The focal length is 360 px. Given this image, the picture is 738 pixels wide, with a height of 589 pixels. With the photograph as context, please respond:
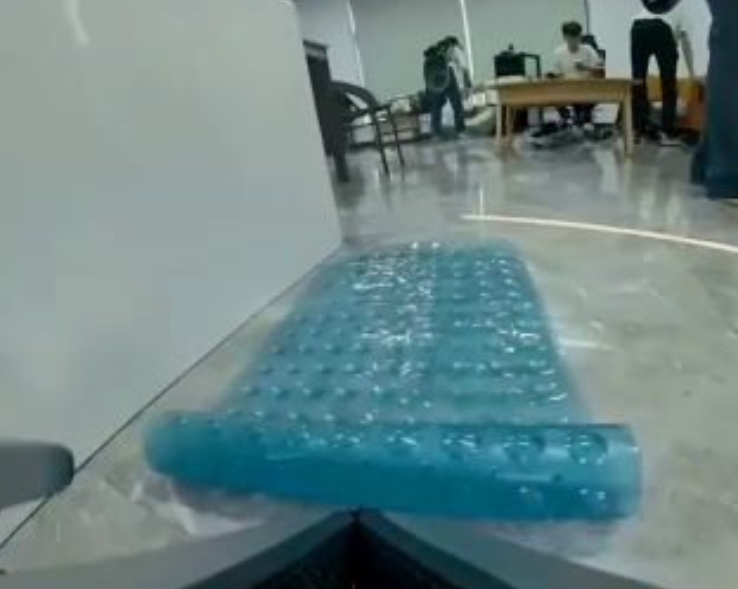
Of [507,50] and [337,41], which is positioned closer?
[507,50]

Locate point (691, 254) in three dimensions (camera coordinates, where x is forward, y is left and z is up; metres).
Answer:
(0.571, -0.630, 0.096)

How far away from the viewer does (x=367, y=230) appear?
99.2cm

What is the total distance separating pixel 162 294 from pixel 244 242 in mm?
184

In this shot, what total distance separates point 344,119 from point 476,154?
924mm

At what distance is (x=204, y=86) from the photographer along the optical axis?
1.633 ft

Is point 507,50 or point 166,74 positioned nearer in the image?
point 166,74

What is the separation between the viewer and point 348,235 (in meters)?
0.99

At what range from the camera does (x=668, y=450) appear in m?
0.24

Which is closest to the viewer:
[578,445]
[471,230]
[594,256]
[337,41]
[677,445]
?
[578,445]

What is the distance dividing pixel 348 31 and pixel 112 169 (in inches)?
239.99

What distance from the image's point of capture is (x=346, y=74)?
535.0 centimetres

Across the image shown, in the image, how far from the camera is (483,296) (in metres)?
0.53

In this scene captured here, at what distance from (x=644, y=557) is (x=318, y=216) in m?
0.78

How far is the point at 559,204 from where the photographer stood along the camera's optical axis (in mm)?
966

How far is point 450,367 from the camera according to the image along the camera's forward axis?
39.2 centimetres

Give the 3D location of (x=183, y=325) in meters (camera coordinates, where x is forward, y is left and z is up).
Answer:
(0.482, 0.268, -0.040)

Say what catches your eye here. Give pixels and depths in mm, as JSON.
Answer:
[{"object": "mat", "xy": [419, 372], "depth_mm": 394}]
